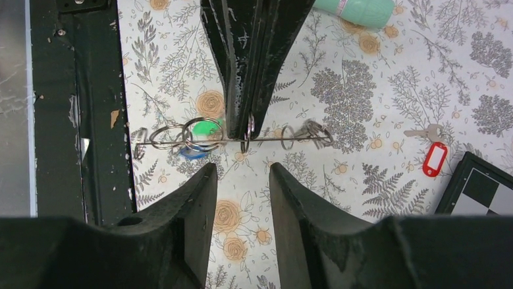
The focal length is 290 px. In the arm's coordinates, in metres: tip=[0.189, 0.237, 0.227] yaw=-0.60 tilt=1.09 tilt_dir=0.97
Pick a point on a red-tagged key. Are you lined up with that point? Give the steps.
Red-tagged key: pixel (434, 160)
Where the gripper would land if it went straight down: (244, 184)
Gap right in the image ≈ 0.250 m
Gap up in the image ≈ 0.031 m
Image right, in the arm's axes = (cos(yaw), sin(yaw)) = (cos(-0.60), sin(-0.60)) = (0.825, -0.565)
Image up, in the arm's axes = (-sin(yaw), cos(yaw)) = (0.565, 0.825)
Move = gap right * image right + gap up * image up = 0.250 * (0.825, -0.565) + 0.031 * (0.565, 0.825) = (0.224, -0.116) m
New position = tip + move = (0.189, 0.237) + (0.224, -0.116) = (0.413, 0.121) m
Distance to move = sqrt(0.224^2 + (-0.116)^2) = 0.252 m
Lined up (within 0.02 m)? 0.252 >= 0.02, so no
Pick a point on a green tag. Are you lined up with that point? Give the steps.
Green tag: pixel (205, 127)
Where the gripper would land if it went straight down: (244, 184)
Gap right in the image ≈ -0.051 m
Gap up in the image ≈ 0.075 m
Image right, in the arm's axes = (cos(yaw), sin(yaw)) = (cos(-0.60), sin(-0.60)) = (0.825, -0.565)
Image up, in the arm's axes = (-sin(yaw), cos(yaw)) = (0.565, 0.825)
Move = gap right * image right + gap up * image up = -0.051 * (0.825, -0.565) + 0.075 * (0.565, 0.825) = (0.000, 0.091) m
New position = tip + move = (0.189, 0.237) + (0.000, 0.091) = (0.189, 0.328) m
Distance to move = sqrt(0.000^2 + 0.091^2) = 0.091 m
Lined up (within 0.02 m)? 0.091 >= 0.02, so no
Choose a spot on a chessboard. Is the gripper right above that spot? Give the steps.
Chessboard: pixel (483, 191)
Where the gripper would land if it went straight down: (244, 184)
Gap right in the image ≈ 0.293 m
Gap up in the image ≈ -0.009 m
Image right, in the arm's axes = (cos(yaw), sin(yaw)) = (cos(-0.60), sin(-0.60)) = (0.825, -0.565)
Image up, in the arm's axes = (-sin(yaw), cos(yaw)) = (0.565, 0.825)
Move = gap right * image right + gap up * image up = 0.293 * (0.825, -0.565) + (-0.009) * (0.565, 0.825) = (0.237, -0.173) m
New position = tip + move = (0.189, 0.237) + (0.237, -0.173) = (0.426, 0.064) m
Distance to move = sqrt(0.237^2 + (-0.173)^2) = 0.293 m
Lined up (within 0.02 m)? 0.293 >= 0.02, so no
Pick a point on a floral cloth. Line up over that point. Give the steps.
Floral cloth: pixel (413, 74)
Where the gripper would land if it went straight down: (244, 184)
Gap right in the image ≈ 0.236 m
Gap up in the image ≈ 0.151 m
Image right, in the arm's axes = (cos(yaw), sin(yaw)) = (cos(-0.60), sin(-0.60)) = (0.825, -0.565)
Image up, in the arm's axes = (-sin(yaw), cos(yaw)) = (0.565, 0.825)
Move = gap right * image right + gap up * image up = 0.236 * (0.825, -0.565) + 0.151 * (0.565, 0.825) = (0.280, -0.009) m
New position = tip + move = (0.189, 0.237) + (0.280, -0.009) = (0.469, 0.228) m
Distance to move = sqrt(0.280^2 + (-0.009)^2) = 0.280 m
Already lined up (within 0.02 m)? 0.280 >= 0.02, so no
